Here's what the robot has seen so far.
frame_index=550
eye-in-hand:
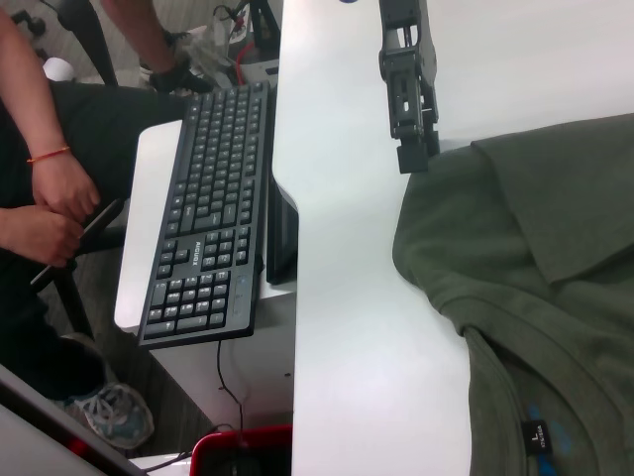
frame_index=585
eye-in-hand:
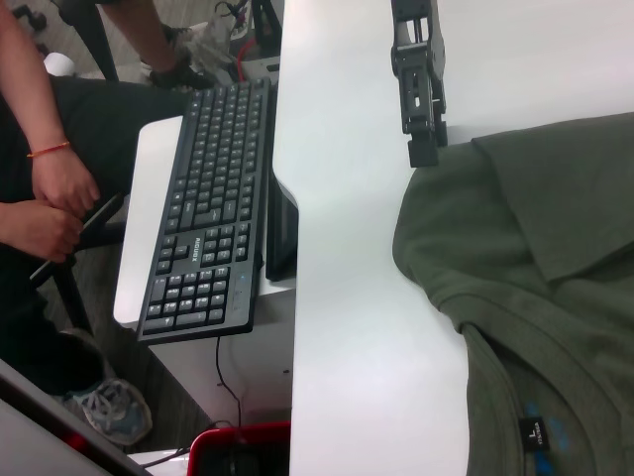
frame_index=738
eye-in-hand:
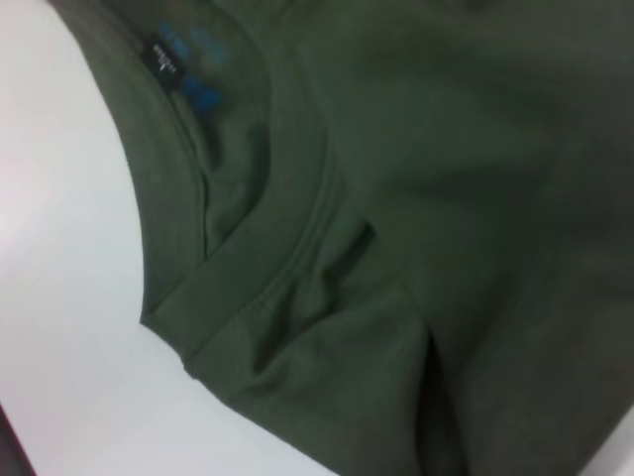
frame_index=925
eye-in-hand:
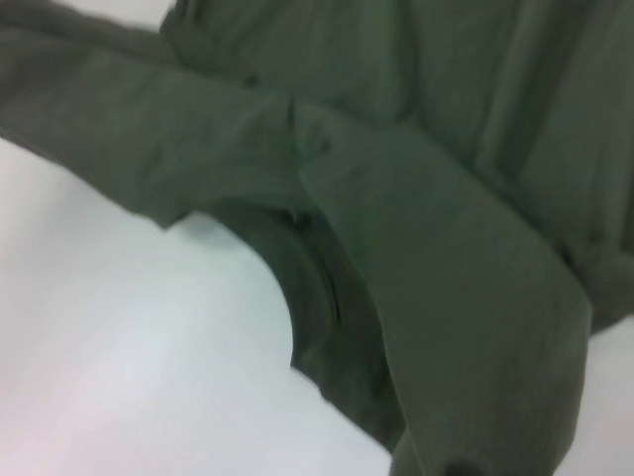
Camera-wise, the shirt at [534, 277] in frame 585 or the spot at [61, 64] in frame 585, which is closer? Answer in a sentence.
The closer one is the shirt at [534, 277] in frame 585.
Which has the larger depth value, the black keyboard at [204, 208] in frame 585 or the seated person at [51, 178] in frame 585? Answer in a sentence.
It's the seated person.
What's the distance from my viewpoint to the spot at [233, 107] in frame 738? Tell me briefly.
Roughly 22.7 cm.
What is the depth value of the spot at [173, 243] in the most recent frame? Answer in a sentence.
Its depth is about 38.2 cm.
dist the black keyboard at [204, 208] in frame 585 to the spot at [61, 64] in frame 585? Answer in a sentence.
The distance is about 135.5 cm.
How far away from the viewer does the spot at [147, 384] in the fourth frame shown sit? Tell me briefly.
34.4 cm.
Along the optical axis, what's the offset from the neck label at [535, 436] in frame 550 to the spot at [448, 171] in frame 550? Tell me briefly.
13.8 cm.
